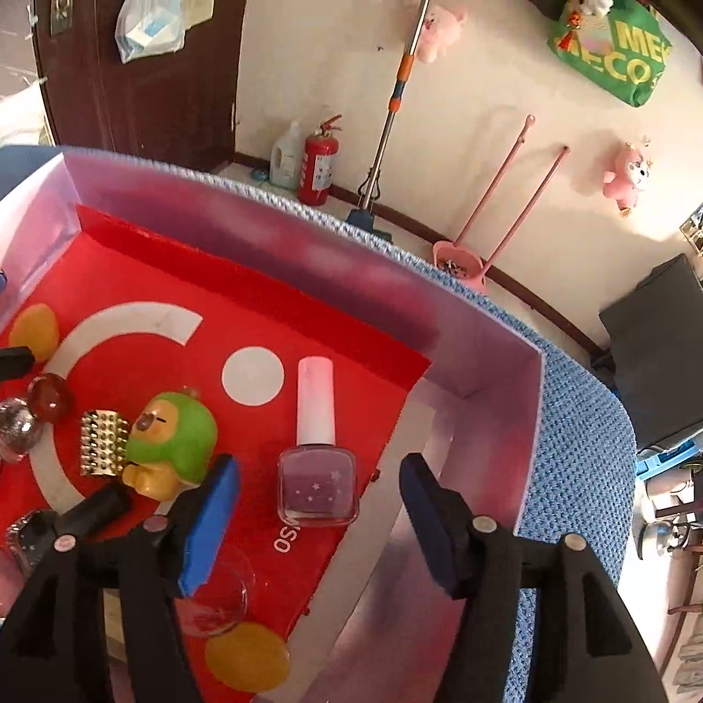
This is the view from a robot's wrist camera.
1. Would you need to add to the blue knitted cloth at (580,489)'s x-coordinate to reach the centre's x?
a. no
b. yes
a
2. Suppose a sheet of paper hides the photo's left half. Would most of the blue knitted cloth at (580,489) be hidden?
a. yes
b. no
b
